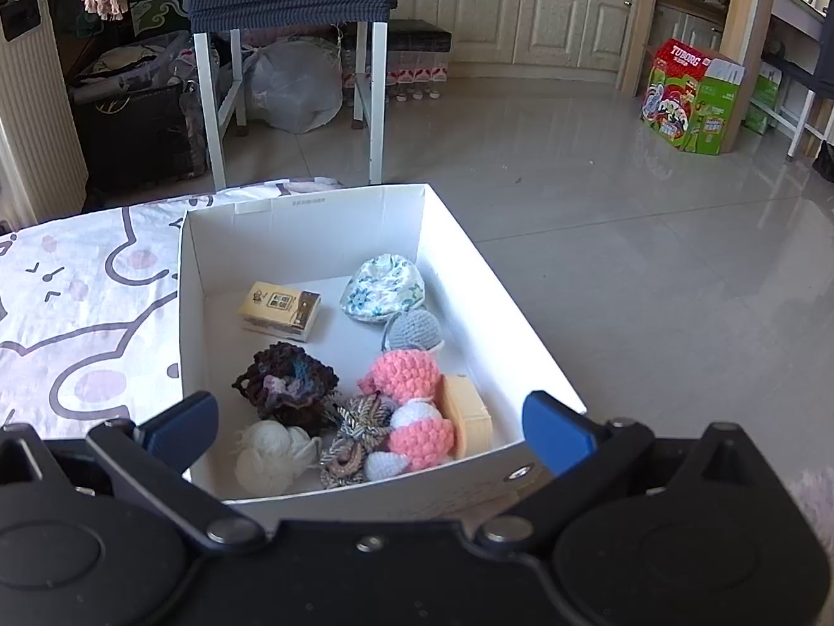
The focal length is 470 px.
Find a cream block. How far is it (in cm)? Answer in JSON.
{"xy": [468, 411], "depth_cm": 36.7}
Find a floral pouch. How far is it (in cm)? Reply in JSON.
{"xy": [383, 289], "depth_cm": 49.1}
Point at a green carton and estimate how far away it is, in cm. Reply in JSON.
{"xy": [692, 100], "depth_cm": 123.9}
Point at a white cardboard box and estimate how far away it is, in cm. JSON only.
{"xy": [301, 213], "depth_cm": 49.2}
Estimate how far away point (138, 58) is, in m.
1.024
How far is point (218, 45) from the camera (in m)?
1.218
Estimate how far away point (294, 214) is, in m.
0.489
